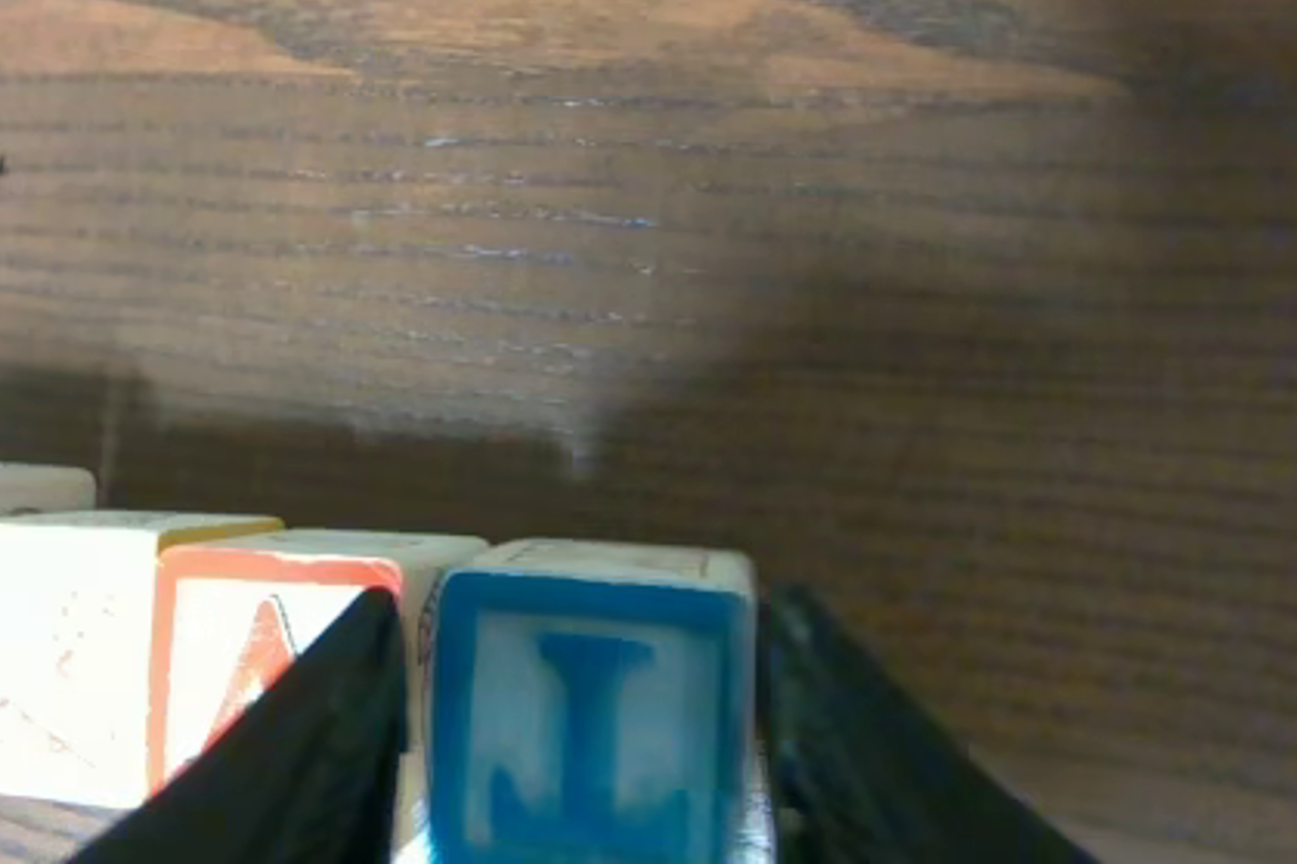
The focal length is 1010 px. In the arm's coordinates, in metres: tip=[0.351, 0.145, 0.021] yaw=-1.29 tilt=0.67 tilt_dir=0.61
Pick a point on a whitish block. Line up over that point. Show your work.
Whitish block: at (38, 627)
Going straight down, the gripper lands at: (561, 671)
Error right in the image ≈ -0.061 m
Error up in the image ≈ 0.001 m
Image right, in the arm's axes = (cos(yaw), sin(yaw)) = (cos(-1.29), sin(-1.29)) = (0.277, -0.961)
Image up, in the arm's axes = (-sin(yaw), cos(yaw)) = (0.961, 0.277)
Move = error right · image right + error up · image up = -0.061 · (0.277, -0.961) + 0.001 · (0.961, 0.277) = (-0.016, 0.059) m
New position = tip + move = (0.351, 0.145) + (-0.016, 0.059) = (0.335, 0.204) m
Distance to move = √((-0.016)² + 0.059²) = 0.061 m
Lined up to begin with (within 0.02 m)? 0.061 ≥ 0.02, so no
